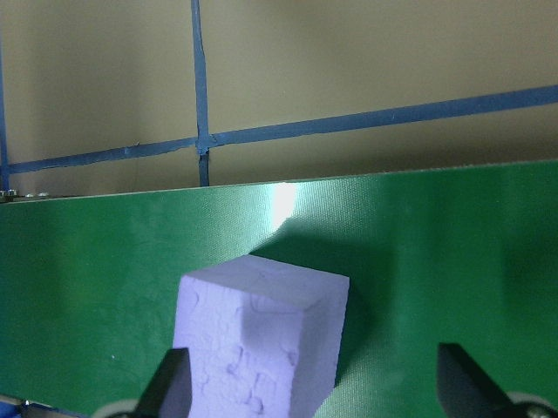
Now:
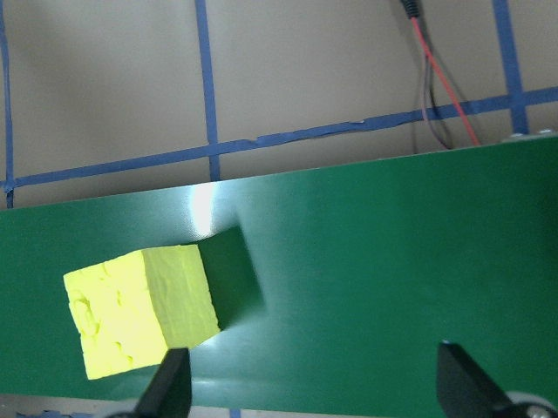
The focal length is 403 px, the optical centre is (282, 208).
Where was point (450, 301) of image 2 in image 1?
out of view
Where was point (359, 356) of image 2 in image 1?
out of view
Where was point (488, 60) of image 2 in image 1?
out of view
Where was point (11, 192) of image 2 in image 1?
[207, 153]
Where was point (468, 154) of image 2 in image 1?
out of view
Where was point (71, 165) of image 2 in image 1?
[304, 116]
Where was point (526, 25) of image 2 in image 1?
out of view
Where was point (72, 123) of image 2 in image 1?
[308, 51]
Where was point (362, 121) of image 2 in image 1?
out of view
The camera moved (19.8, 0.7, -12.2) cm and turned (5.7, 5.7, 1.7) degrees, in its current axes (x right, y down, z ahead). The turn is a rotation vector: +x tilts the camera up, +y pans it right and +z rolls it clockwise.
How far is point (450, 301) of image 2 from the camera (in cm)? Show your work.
Match in image 1: out of view, so can't triangulate
Depth by eye: about 22.6 cm
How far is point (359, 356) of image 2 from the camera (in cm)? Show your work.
Match in image 1: out of view, so can't triangulate
Depth by eye: about 23.9 cm
